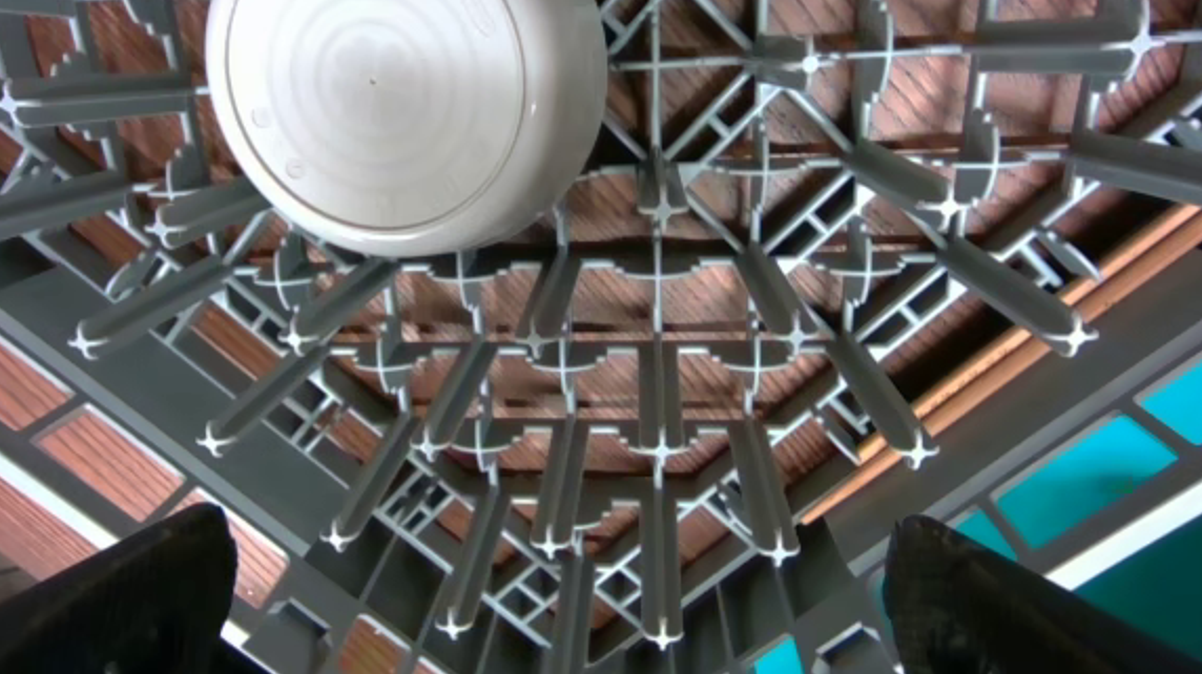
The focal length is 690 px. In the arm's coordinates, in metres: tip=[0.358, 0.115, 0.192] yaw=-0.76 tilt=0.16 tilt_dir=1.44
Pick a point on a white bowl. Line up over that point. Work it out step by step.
White bowl: pixel (408, 51)
Spot straight below the gripper: (606, 234)
Offset right in the picture ≈ -0.049 m
Offset up in the picture ≈ 0.066 m
Picture right, in the arm's axes = (cos(yaw), sin(yaw)) = (cos(-0.76), sin(-0.76)) = (0.725, -0.689)
Picture up, in the arm's axes = (-sin(yaw), cos(yaw)) = (0.689, 0.725)
Move = offset right × picture right + offset up × picture up = -0.049 × (0.725, -0.689) + 0.066 × (0.689, 0.725) = (0.010, 0.082) m
Target = tip + move = (0.358, 0.115) + (0.010, 0.082) = (0.368, 0.197) m
Distance to move = √(0.010² + 0.082²) = 0.083 m
Already lined up (within 0.02 m)? 0.083 ≥ 0.02, so no
